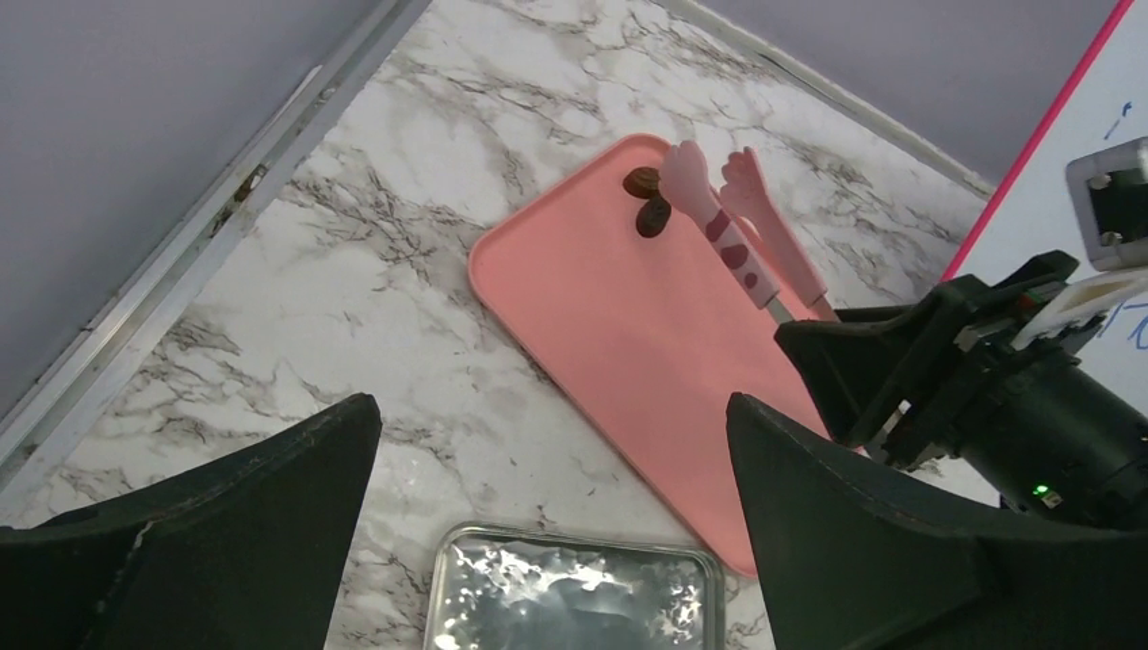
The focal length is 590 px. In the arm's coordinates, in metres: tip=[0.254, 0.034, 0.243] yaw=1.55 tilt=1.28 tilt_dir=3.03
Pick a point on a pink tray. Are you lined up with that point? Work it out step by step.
Pink tray: at (623, 308)
Going straight down, the gripper lands at: (451, 505)
Gap right in the picture ≈ 0.113 m
Gap up in the picture ≈ 0.144 m
Picture right, in the arm's axes = (cos(yaw), sin(yaw)) = (cos(1.55), sin(1.55)) = (0.021, 1.000)
Picture up, in the arm's axes = (-sin(yaw), cos(yaw)) = (-1.000, 0.021)
Move = gap right × picture right + gap up × picture up = 0.113 × (0.021, 1.000) + 0.144 × (-1.000, 0.021) = (-0.142, 0.116) m
Goal = tip + move = (0.254, 0.034) + (-0.142, 0.116) = (0.112, 0.150) m
Length of the move = √((-0.142)² + 0.116²) = 0.183 m
Lined up (within 0.02 m)? 0.183 ≥ 0.02, so no
